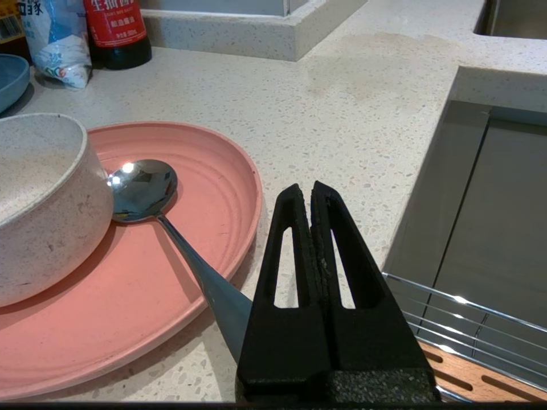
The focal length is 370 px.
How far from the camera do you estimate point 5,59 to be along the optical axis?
44.9 cm

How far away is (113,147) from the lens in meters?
0.287

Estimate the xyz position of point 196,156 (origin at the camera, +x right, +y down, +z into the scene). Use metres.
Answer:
(-0.057, -0.036, 0.275)

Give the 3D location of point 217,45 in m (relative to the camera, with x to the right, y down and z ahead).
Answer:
(-0.072, -0.204, 0.475)

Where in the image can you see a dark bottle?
(117, 31)

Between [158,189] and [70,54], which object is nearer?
[158,189]

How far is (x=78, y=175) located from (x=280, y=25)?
318 millimetres

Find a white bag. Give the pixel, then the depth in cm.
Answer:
(58, 45), 40.7 cm

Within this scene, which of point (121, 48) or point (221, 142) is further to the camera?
point (121, 48)

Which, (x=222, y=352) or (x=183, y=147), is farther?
(x=183, y=147)

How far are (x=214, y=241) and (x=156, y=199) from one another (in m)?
0.056

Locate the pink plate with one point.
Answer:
[138, 295]

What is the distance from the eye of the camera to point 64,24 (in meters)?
0.403

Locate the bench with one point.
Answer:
(354, 114)

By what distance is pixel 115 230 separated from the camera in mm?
234

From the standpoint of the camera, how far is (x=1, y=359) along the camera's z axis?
17.4 centimetres

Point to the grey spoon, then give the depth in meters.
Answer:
(143,191), 0.251 meters

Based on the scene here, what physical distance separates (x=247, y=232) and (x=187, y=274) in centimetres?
4.2

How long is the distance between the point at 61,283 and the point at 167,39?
40.3 centimetres

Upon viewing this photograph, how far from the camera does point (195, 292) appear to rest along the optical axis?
19.4 centimetres

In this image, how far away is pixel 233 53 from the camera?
47.0 cm

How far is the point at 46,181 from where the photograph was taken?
0.840ft
